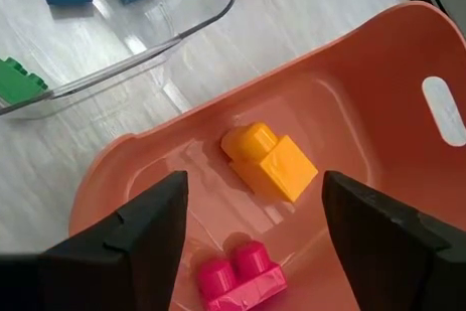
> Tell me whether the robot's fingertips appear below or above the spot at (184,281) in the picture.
above
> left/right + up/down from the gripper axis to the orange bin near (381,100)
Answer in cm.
right by 12.9, down by 2.4
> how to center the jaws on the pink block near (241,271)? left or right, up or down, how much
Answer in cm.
left by 0.3, down by 15.0
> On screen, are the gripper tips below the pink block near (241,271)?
no
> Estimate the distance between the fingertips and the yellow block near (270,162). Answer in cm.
12.3
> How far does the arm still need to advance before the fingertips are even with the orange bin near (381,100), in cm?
19.9
